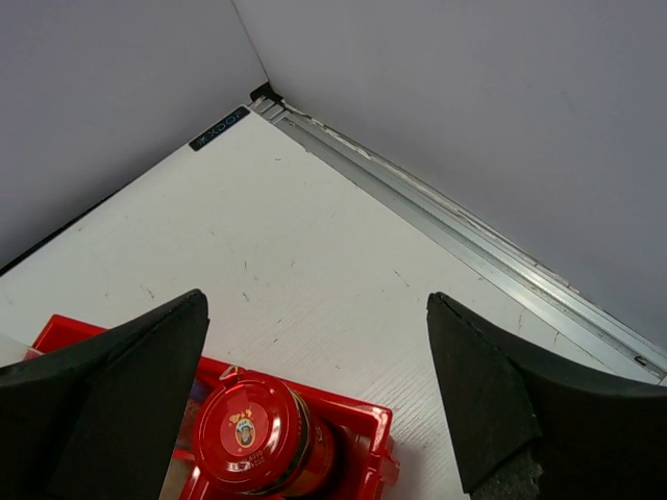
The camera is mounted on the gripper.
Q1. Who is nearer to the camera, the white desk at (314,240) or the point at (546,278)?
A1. point at (546,278)

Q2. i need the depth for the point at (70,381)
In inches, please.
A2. 2.9

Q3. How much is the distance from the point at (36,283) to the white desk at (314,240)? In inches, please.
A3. 16.2

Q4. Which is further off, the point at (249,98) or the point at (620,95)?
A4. point at (249,98)

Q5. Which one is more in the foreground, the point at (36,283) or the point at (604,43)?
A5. point at (604,43)

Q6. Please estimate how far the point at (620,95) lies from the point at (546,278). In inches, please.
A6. 7.7

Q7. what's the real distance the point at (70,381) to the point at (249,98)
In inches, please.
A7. 27.2

